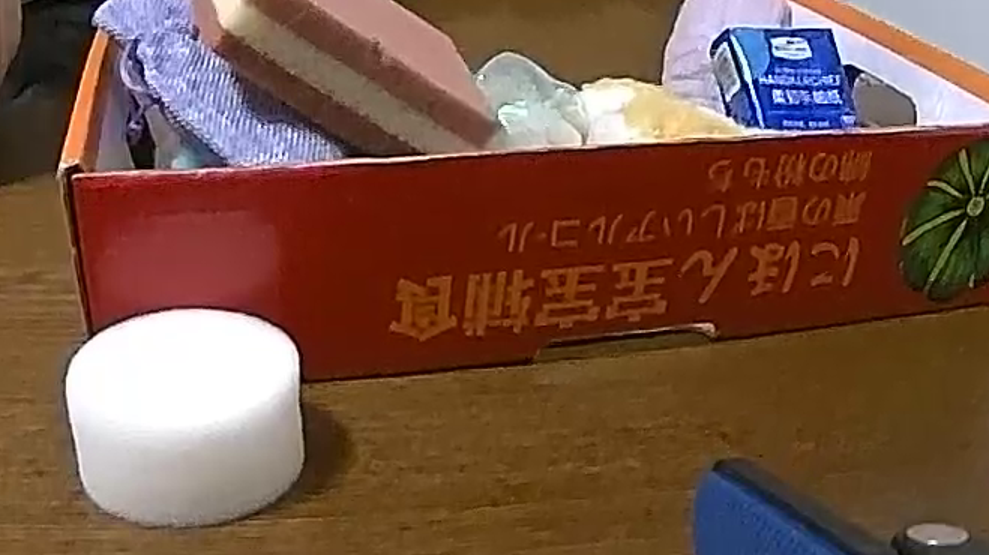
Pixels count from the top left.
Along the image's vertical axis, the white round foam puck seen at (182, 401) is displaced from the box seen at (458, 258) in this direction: down.
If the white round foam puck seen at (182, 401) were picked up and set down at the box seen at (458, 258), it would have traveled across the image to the right.
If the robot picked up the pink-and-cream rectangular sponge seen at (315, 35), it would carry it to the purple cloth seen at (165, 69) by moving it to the left in the frame.
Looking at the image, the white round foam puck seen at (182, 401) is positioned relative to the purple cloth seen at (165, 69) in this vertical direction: down.
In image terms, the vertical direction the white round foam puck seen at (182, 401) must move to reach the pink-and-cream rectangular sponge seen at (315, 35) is up.
